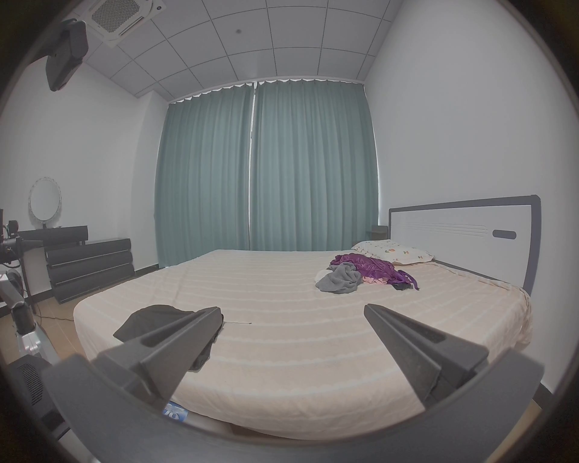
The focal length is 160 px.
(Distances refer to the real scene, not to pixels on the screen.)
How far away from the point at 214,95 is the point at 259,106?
874 millimetres

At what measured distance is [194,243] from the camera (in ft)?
6.690

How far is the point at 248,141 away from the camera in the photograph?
187.2cm

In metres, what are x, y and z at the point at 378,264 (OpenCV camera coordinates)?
(0.484, 0.174, 0.764)

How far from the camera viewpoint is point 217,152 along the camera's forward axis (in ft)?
6.263

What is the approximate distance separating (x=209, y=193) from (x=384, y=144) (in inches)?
92.51

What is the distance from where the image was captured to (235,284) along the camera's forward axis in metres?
0.741

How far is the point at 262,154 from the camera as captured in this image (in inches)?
73.88

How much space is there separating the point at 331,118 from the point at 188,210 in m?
2.370

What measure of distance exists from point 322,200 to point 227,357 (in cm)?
182.7

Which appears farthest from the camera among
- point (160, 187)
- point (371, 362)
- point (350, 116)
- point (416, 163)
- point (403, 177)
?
point (160, 187)

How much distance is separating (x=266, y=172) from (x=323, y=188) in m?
0.738

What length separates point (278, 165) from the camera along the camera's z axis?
6.162 ft

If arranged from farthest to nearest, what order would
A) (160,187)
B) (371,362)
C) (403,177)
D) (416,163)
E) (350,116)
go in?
(160,187) > (350,116) > (403,177) > (416,163) > (371,362)

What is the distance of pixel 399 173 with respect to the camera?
1374mm

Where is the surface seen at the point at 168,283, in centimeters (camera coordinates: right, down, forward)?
(-63.8, 27.0, 67.5)

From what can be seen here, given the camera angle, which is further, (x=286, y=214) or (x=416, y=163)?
(x=286, y=214)

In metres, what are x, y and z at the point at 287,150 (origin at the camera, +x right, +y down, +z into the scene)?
(-0.020, -1.034, 1.858)

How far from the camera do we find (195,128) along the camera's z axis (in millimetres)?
1898

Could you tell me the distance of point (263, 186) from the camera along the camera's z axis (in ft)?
6.266

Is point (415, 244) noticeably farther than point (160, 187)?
No

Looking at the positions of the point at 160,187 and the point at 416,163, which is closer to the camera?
the point at 416,163

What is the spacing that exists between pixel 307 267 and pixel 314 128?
1.790 metres
